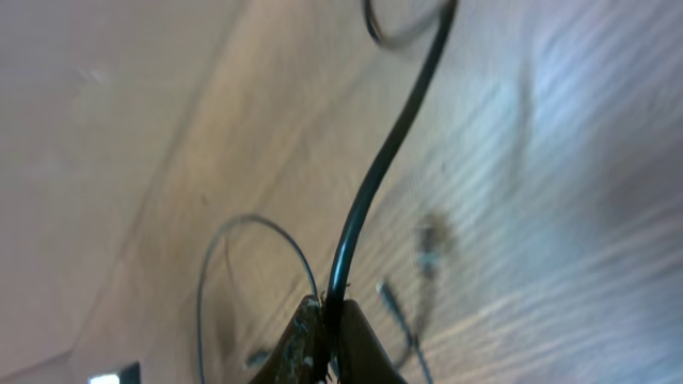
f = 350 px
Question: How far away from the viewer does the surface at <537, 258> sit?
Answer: About 23.9 cm.

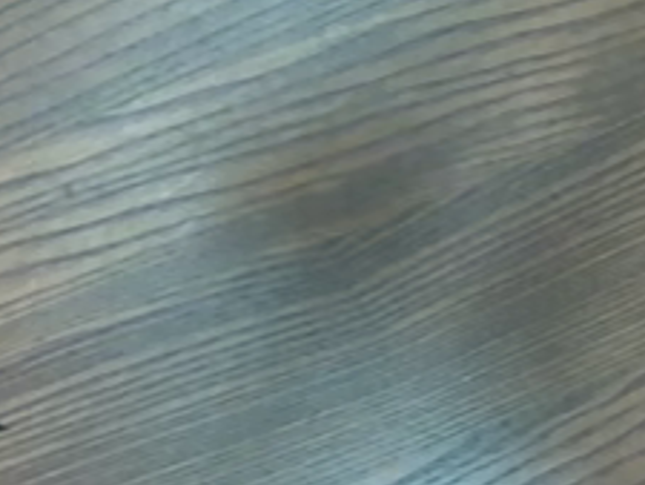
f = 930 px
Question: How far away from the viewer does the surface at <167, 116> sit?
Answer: About 34.1 cm.

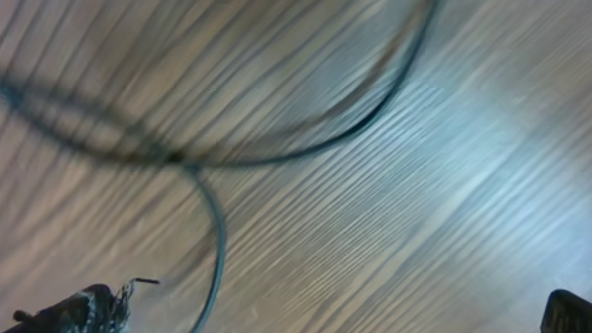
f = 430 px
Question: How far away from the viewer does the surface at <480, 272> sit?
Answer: About 27.2 cm.

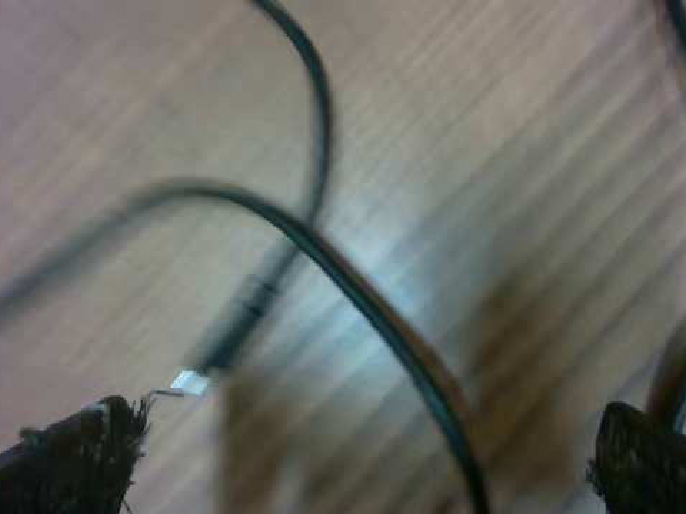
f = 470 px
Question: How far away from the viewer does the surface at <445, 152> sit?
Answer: About 12.7 cm.

